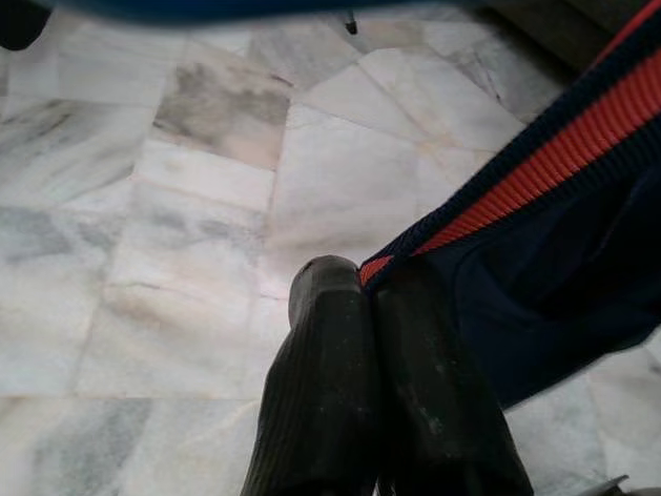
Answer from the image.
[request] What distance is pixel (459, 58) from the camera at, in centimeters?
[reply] Maybe 118.9cm.
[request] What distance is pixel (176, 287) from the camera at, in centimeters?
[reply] Maybe 78.5cm.
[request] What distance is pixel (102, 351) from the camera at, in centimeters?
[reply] Maybe 71.9cm.
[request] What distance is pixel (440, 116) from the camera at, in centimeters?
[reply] Maybe 106.4cm.
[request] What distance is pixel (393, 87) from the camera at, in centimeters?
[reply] Maybe 110.5cm.
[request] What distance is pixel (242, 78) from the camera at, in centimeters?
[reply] Maybe 107.6cm.
